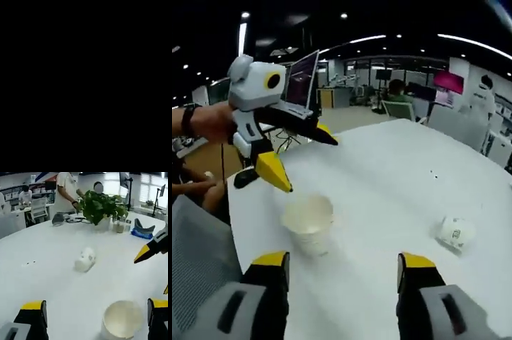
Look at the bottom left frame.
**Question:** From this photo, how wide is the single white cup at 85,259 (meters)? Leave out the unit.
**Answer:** 0.061

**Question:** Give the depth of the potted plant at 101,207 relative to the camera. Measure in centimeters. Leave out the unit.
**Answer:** 65.8

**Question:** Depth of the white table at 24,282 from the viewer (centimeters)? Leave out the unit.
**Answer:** 32.1

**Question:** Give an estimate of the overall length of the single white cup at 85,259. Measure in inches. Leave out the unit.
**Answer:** 4.0

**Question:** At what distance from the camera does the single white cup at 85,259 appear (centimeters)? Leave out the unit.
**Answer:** 38.5

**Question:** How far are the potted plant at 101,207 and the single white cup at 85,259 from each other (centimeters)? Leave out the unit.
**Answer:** 42.9

